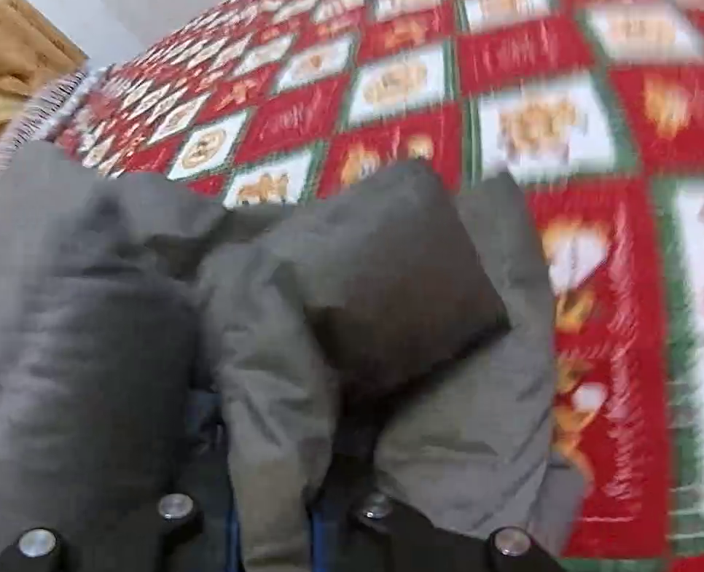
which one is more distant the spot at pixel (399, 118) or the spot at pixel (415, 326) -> The spot at pixel (399, 118)
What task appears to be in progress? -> Handling a grey fabric item, possibly folding it.
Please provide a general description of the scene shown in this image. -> A bundle of grey fabric is at the gripper in the foreground, above a surface covered by a patterned cloth. The cloth has red and white panels with green borders and small printed figures. The view is somewhat blurred, and a pale wall and a brownish item appear in the upper left corner.
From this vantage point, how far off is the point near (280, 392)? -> 9.4 cm
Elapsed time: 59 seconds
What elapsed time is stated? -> The stated elapsed time is 59 seconds.
